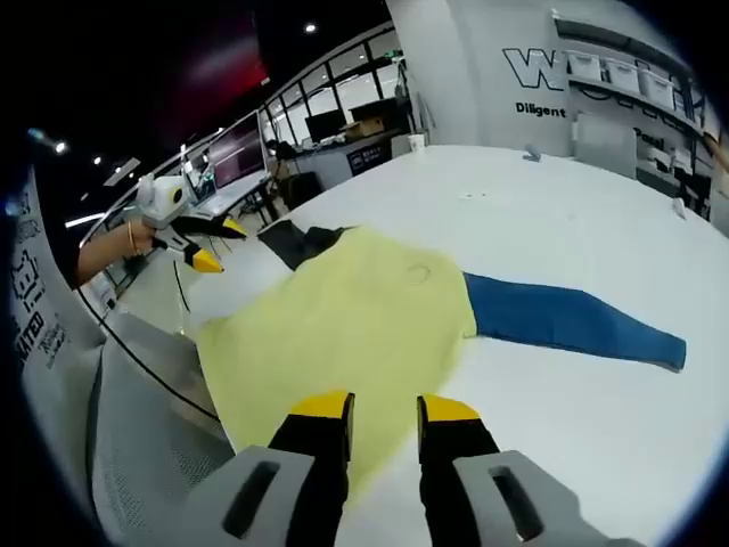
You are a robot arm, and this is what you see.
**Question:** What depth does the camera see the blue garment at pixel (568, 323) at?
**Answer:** Approx. 19.6 centimetres.

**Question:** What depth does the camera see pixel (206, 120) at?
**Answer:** Approx. 358.3 centimetres.

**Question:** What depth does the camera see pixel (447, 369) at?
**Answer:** Approx. 21.0 centimetres.

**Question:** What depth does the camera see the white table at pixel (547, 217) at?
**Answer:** Approx. 36.2 centimetres.

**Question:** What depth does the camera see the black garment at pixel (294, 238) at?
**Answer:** Approx. 50.4 centimetres.

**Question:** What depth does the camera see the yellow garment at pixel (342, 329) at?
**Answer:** Approx. 27.9 centimetres.

